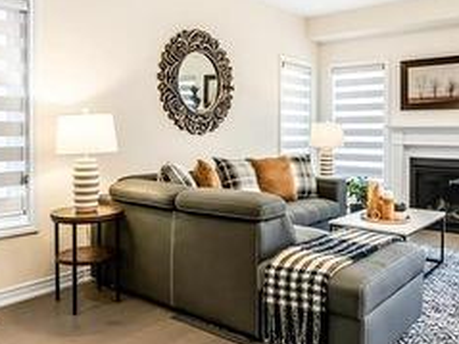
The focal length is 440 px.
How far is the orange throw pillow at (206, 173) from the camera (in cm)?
369.1
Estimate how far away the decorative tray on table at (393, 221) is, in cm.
353.6
